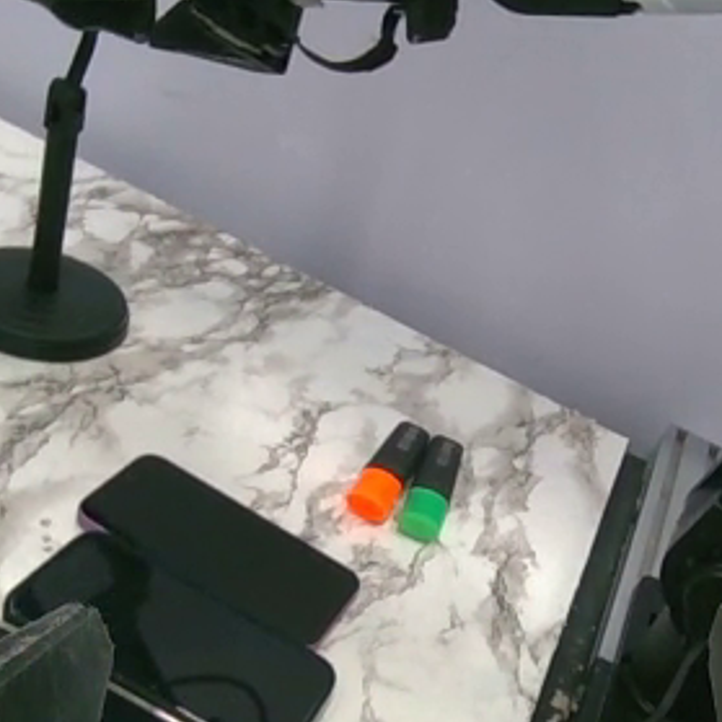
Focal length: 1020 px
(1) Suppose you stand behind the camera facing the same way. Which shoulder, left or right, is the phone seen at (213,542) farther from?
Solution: right
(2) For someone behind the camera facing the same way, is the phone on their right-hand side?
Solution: no
